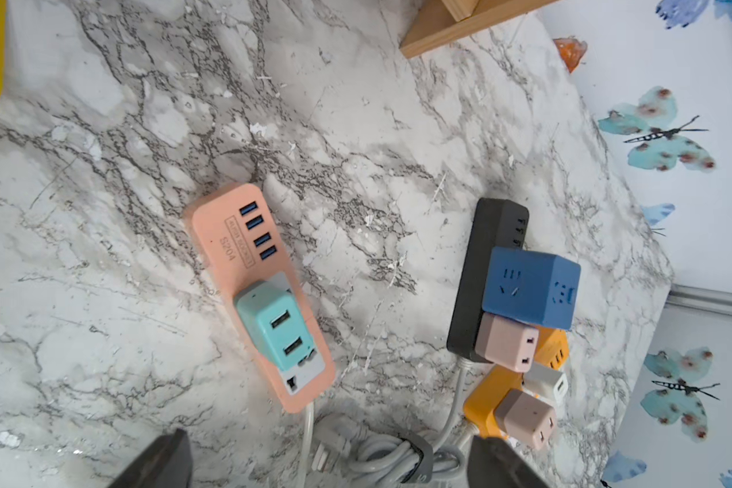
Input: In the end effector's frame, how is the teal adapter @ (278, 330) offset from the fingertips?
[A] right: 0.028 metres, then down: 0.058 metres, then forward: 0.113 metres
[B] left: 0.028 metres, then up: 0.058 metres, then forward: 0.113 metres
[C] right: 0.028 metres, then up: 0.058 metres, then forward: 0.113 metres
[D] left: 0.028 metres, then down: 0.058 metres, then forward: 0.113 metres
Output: [D] left: 0.028 metres, then down: 0.058 metres, then forward: 0.113 metres
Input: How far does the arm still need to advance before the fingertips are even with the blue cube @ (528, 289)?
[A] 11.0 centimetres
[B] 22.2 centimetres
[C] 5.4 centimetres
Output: [B] 22.2 centimetres
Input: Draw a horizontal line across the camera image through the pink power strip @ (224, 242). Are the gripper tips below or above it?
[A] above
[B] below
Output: [B] below
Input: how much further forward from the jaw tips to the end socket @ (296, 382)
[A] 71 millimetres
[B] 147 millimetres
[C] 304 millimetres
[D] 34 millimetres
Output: [B] 147 millimetres
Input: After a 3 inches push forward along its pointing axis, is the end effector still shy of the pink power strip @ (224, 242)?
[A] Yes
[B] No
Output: [A] Yes
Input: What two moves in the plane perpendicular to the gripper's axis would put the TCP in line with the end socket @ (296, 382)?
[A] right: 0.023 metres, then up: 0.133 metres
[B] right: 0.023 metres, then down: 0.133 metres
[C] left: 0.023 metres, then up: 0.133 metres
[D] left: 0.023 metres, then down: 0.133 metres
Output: [D] left: 0.023 metres, then down: 0.133 metres
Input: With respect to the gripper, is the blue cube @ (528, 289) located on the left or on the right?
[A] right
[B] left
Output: [A] right
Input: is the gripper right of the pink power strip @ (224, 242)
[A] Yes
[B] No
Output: [A] Yes
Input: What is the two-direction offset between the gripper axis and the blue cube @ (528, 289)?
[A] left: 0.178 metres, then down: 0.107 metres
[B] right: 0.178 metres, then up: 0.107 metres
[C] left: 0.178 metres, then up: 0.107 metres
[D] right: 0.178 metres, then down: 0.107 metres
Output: [D] right: 0.178 metres, then down: 0.107 metres
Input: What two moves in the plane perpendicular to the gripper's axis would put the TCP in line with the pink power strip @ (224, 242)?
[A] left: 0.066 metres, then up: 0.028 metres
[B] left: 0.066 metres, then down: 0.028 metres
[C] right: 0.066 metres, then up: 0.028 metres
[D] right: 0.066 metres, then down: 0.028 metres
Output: [B] left: 0.066 metres, then down: 0.028 metres
